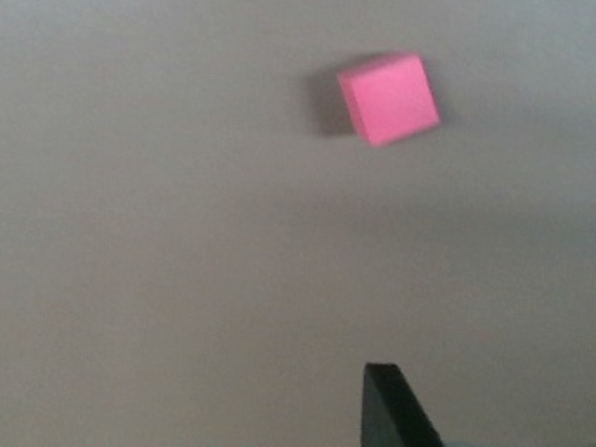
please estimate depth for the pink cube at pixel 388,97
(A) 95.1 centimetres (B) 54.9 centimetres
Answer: B
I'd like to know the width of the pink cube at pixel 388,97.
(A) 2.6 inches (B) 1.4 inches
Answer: A
